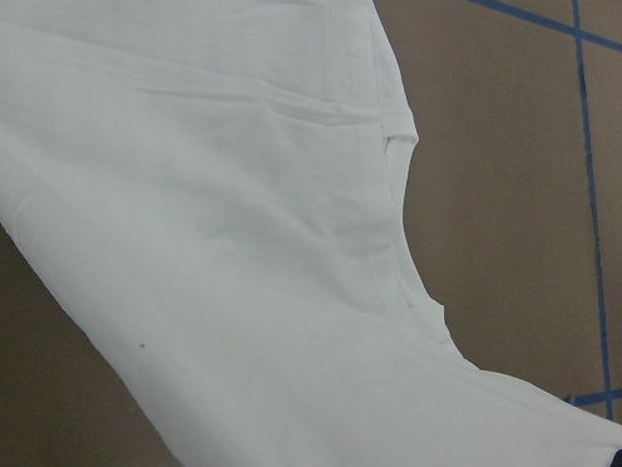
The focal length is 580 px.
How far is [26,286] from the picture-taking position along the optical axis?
1.030 feet

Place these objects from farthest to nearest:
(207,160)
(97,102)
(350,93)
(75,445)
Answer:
(350,93) → (207,160) → (97,102) → (75,445)

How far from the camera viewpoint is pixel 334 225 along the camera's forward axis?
411 mm

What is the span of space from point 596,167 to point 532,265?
0.144 metres

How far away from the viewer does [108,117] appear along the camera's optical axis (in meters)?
0.343

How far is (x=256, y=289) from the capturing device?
14.64 inches

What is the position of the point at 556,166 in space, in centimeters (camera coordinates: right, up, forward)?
(23.1, 6.3, 56.2)

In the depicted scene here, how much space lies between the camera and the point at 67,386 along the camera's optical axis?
0.319 meters

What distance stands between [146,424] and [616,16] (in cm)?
62.7

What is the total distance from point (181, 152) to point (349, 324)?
0.528 feet

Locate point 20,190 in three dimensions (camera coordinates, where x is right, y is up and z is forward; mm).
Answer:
(-156, 23, 306)

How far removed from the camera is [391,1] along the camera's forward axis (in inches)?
18.66

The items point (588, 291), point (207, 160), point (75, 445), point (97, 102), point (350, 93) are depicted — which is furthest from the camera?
point (588, 291)

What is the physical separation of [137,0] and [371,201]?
8.20 inches

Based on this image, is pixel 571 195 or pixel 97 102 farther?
pixel 571 195

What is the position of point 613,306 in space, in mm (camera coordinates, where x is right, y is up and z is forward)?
(296, -72, 583)

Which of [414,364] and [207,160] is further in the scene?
[414,364]

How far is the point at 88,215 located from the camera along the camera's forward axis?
1.049 ft

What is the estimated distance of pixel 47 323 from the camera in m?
0.317

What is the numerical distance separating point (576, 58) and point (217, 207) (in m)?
0.428

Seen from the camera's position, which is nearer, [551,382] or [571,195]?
[551,382]

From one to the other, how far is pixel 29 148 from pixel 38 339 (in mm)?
105

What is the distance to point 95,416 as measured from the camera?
325mm
